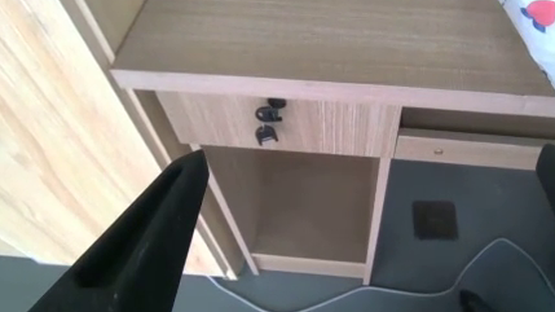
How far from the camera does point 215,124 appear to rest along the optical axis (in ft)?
1.830

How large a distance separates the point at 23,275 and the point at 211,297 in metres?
0.492

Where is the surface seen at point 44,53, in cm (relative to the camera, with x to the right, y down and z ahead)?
(-24.0, -10.6, 48.7)

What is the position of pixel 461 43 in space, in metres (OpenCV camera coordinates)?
(0.205, -0.125, 0.462)

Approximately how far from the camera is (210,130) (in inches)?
22.35

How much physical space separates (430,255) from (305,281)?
32.1 centimetres

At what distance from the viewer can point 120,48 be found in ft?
1.658

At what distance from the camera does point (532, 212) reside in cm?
106.6

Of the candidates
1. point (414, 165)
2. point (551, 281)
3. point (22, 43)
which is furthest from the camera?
point (414, 165)

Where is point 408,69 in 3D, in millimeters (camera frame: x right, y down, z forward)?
(139, -92, 446)

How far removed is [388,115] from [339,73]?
0.280 feet

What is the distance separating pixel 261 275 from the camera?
107.3 cm

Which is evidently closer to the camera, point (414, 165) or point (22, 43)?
point (22, 43)

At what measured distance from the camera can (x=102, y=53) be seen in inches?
19.29

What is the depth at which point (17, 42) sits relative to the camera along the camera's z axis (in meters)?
0.479

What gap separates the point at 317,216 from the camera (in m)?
1.003

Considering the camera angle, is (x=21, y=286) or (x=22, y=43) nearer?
(x=22, y=43)

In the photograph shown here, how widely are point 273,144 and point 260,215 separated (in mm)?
474

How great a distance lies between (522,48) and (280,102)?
10.85 inches

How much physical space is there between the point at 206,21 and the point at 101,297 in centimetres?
47.6

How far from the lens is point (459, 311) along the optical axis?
37.53 inches

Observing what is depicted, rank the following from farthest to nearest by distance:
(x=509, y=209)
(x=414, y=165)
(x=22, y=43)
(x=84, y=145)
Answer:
(x=414, y=165)
(x=509, y=209)
(x=84, y=145)
(x=22, y=43)

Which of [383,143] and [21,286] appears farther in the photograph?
[21,286]
